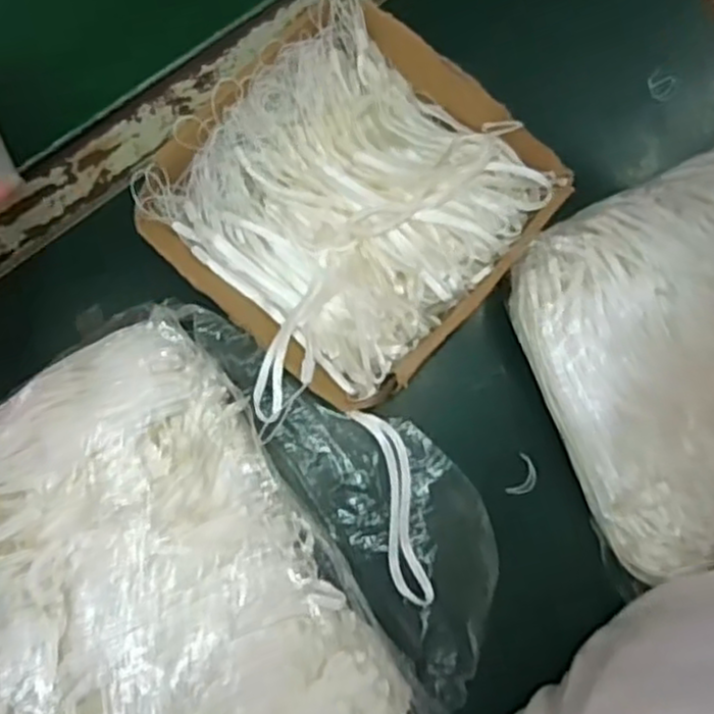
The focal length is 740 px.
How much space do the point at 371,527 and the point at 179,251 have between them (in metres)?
0.19

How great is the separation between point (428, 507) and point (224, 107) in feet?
0.86

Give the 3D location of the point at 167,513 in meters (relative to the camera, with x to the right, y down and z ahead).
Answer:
(-0.100, 0.078, 0.403)

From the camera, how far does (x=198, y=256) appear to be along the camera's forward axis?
1.411 feet

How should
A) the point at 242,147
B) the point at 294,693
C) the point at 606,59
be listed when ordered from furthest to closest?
the point at 606,59, the point at 242,147, the point at 294,693

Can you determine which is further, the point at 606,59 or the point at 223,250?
the point at 606,59

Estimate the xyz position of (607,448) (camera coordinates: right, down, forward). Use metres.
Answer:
(0.134, 0.045, 0.412)

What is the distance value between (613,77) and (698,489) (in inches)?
12.11

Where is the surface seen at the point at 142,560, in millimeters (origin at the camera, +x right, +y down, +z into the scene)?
(-106, 95, 377)

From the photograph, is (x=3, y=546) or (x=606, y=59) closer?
(x=3, y=546)

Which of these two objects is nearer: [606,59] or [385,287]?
[385,287]

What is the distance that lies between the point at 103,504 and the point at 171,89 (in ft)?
0.87

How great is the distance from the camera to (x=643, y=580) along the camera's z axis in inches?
16.87

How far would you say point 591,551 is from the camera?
0.44m

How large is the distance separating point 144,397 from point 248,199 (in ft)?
0.43

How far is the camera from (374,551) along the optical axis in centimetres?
43.7

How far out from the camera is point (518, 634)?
431 millimetres

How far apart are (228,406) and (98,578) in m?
0.10

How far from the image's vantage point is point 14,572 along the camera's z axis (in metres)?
0.38

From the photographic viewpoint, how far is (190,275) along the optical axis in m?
0.42

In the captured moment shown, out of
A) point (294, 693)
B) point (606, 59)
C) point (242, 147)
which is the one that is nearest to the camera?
point (294, 693)

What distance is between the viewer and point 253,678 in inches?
14.84

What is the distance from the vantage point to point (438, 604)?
16.87 inches
